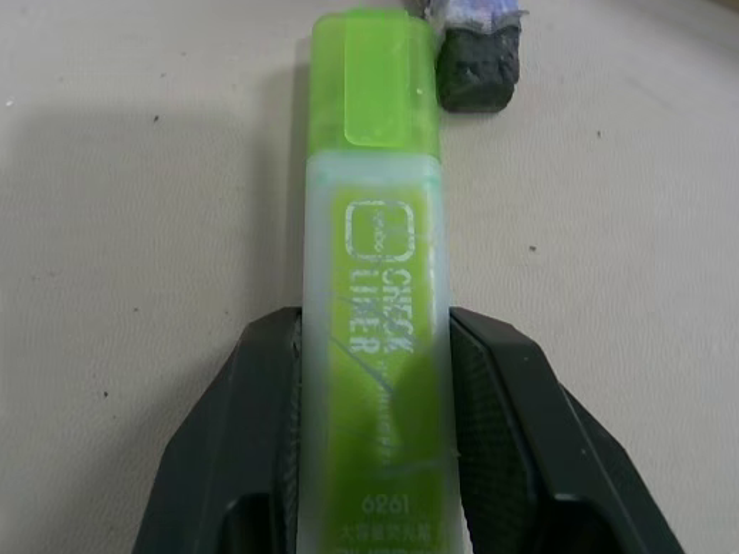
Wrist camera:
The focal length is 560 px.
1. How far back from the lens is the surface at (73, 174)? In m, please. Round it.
It's roughly 0.11 m from the lens.
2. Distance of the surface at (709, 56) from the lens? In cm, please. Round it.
14 cm or so.
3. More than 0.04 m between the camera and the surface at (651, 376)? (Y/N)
Y
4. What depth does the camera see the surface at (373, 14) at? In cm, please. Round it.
I'd estimate 12 cm.
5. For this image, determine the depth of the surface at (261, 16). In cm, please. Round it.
Approximately 13 cm.
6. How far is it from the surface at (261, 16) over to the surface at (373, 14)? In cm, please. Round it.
About 3 cm, straight-line.
